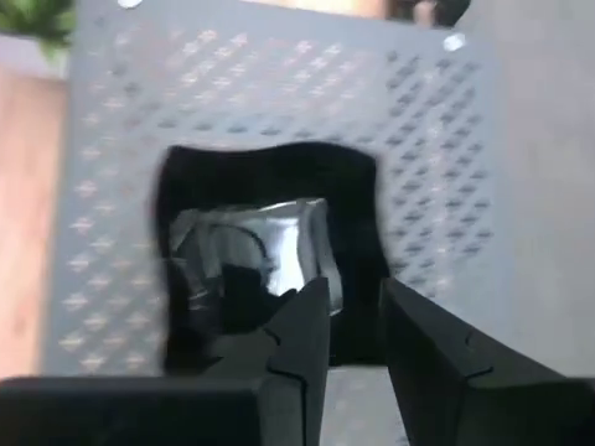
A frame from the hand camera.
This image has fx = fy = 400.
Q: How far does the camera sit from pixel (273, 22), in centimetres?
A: Roughly 20.5 cm.
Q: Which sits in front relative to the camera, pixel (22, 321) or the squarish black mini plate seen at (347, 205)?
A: The squarish black mini plate seen at (347, 205).
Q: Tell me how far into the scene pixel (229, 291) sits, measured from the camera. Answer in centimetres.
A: Roughly 16.9 cm.
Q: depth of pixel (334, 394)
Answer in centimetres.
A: Roughly 17.6 cm.
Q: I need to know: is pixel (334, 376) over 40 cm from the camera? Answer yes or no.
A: No.
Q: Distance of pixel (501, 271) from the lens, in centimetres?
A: Roughly 20.1 cm.
